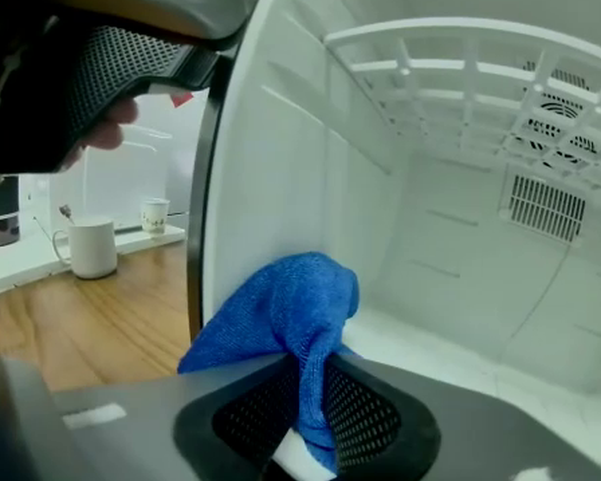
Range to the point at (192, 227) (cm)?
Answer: 9.3 cm
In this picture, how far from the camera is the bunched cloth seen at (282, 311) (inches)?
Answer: 4.0 in
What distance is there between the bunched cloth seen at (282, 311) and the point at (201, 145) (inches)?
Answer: 3.5 in
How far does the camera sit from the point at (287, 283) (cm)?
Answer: 10.6 cm
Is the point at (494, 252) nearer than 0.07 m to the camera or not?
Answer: nope
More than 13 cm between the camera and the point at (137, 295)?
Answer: yep
